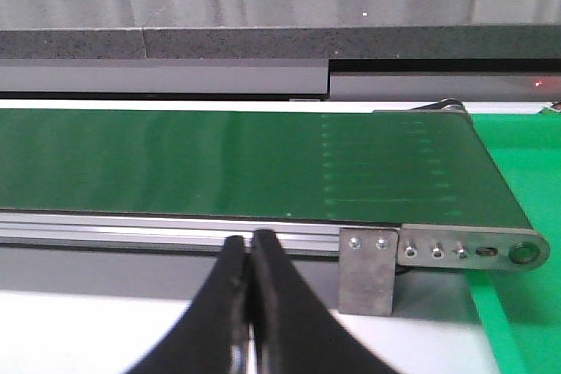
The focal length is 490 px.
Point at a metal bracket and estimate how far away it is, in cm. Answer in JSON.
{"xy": [367, 249], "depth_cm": 28.4}
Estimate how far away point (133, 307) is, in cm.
32.7
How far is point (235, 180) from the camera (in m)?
0.330
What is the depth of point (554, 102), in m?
0.530
